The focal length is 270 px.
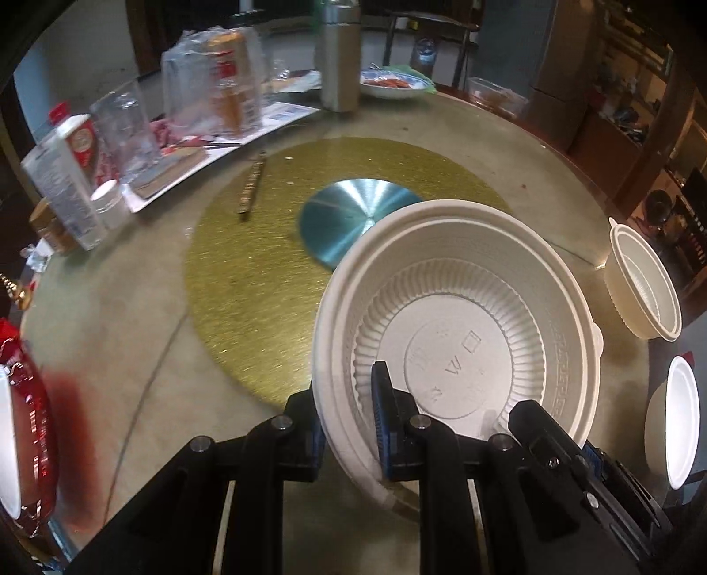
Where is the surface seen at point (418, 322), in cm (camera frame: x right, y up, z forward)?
(3.5, -1.2, 13.8)

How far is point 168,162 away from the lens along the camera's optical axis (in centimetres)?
26.1

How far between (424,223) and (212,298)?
159 mm

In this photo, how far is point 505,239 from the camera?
12.5 cm

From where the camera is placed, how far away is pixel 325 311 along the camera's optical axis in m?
0.093

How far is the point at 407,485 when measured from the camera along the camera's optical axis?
74 mm

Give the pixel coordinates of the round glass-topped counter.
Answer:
(398,128)

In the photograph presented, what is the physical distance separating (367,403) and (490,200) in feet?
0.837

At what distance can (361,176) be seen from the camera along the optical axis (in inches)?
10.22

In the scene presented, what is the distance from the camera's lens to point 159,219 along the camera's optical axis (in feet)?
0.861

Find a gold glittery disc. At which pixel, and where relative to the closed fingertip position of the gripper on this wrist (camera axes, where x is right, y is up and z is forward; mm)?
(248, 283), offset (-77, 46, 64)

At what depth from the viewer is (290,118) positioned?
33.8 cm

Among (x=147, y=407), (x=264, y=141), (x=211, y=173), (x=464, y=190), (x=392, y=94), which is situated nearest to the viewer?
(x=147, y=407)

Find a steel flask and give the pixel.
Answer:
(338, 53)

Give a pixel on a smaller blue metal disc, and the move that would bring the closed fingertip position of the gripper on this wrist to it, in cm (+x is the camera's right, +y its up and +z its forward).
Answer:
[354, 217], offset (0.3, 10.4, 9.3)

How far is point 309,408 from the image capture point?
8.7 cm

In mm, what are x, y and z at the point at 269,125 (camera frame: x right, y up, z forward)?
(-117, 251, 324)

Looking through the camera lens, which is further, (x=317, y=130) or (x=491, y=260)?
(x=317, y=130)

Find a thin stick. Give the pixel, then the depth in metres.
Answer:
(252, 186), 0.242 metres

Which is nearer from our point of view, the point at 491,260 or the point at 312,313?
the point at 491,260

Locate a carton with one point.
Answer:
[62, 177]

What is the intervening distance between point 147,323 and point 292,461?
0.702 ft

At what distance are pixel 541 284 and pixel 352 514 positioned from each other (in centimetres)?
18.1
